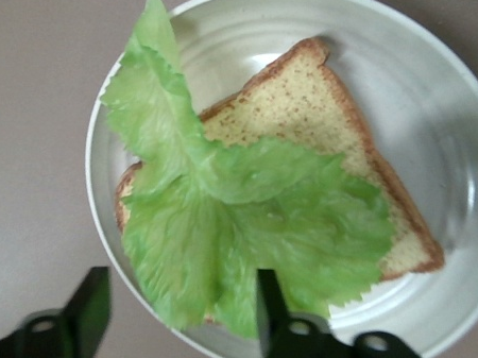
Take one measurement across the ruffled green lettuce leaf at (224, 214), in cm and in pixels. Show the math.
Physical span ≈ 13.3 cm
Edge pixels: (107, 112), (328, 305)
Span in pixels = √((328 - 107)² + (305 - 112)²) = 293 px
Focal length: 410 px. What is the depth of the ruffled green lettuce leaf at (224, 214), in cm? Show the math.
Distance from the camera = focal length × physical span / span in pixels = 410 × 13.3 / 293 = 18.6 cm
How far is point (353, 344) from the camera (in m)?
0.10
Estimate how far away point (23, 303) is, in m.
0.32
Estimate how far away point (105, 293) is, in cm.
15.1
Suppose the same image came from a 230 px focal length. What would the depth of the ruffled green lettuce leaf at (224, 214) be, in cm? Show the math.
Distance from the camera = focal length × physical span / span in pixels = 230 × 13.3 / 293 = 10.4 cm
